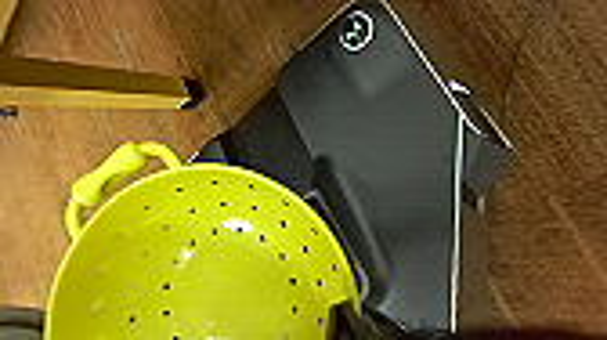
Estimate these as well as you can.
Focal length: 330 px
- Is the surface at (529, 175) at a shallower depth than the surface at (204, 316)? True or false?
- false
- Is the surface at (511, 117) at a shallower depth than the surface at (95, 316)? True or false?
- false
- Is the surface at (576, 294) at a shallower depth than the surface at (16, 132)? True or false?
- true
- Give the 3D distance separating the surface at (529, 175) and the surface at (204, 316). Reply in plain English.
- The straight-line distance between the surface at (529, 175) and the surface at (204, 316) is 70.5 cm.
